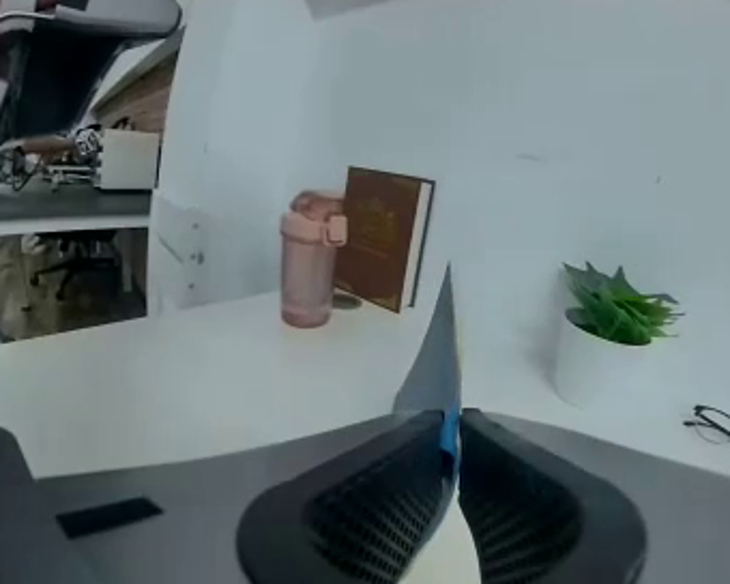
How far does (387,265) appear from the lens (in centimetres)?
52.0

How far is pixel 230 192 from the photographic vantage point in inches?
27.05

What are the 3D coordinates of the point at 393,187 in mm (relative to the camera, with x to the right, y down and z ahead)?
(41, -160, 484)

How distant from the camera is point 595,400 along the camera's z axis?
0.297 meters

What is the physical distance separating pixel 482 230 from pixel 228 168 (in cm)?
54.1

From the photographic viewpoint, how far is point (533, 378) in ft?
1.216

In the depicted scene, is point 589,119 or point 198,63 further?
point 198,63

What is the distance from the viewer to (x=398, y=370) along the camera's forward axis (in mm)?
385

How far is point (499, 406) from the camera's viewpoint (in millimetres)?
329

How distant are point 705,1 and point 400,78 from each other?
493mm

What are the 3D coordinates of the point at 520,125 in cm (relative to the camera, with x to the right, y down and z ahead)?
(20.9, -23.3, 37.8)

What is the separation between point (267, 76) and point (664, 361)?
889mm

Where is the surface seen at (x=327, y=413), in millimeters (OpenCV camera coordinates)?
(-38, 115, 312)

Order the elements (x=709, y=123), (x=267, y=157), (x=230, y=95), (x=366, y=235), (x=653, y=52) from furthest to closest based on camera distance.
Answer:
(x=267, y=157)
(x=230, y=95)
(x=366, y=235)
(x=653, y=52)
(x=709, y=123)

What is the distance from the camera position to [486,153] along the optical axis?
1.385 ft

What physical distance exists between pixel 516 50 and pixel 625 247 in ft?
1.076

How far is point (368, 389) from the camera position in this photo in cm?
34.9

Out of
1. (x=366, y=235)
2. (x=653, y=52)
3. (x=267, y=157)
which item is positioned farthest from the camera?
(x=267, y=157)

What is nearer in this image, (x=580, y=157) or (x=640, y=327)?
(x=640, y=327)

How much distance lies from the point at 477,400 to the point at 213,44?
835mm

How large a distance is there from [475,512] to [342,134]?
0.654m

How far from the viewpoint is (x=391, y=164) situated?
54.2 centimetres
